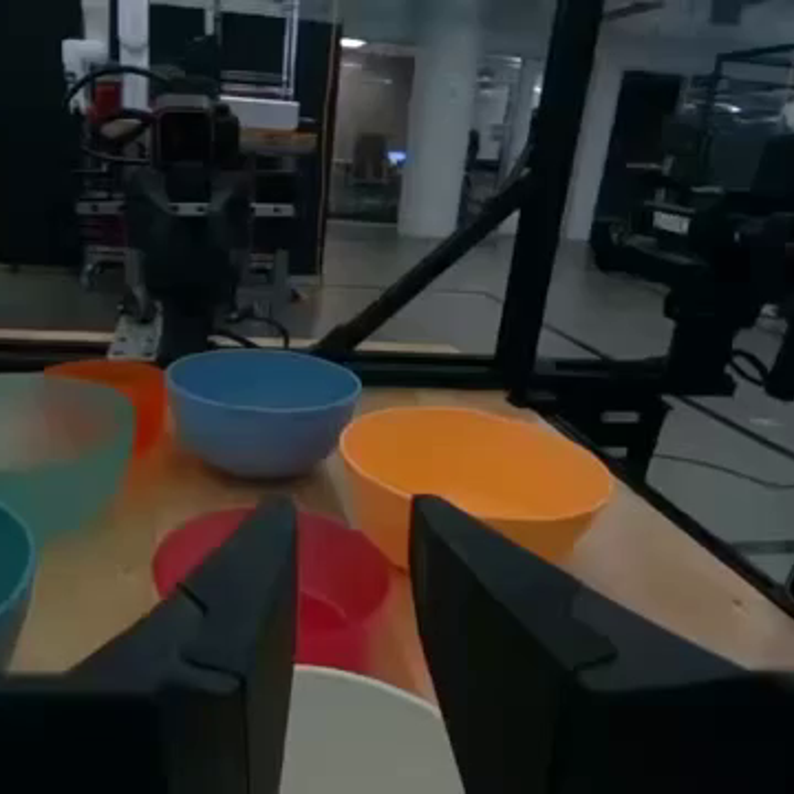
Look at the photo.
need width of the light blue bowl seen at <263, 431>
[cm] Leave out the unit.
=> 12.7
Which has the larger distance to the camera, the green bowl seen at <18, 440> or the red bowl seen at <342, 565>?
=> green bowl
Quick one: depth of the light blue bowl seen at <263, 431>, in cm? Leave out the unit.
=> 49.6
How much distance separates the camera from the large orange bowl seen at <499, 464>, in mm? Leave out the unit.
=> 512
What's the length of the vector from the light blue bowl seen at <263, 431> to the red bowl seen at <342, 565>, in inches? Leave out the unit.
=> 5.4
